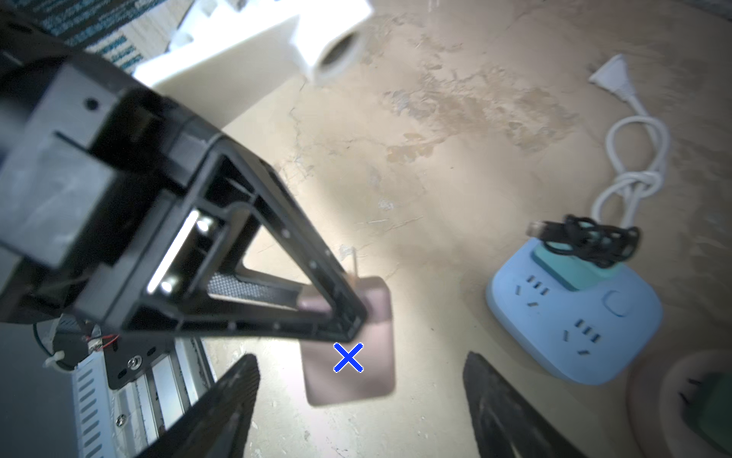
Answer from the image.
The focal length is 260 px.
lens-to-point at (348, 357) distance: 11 cm
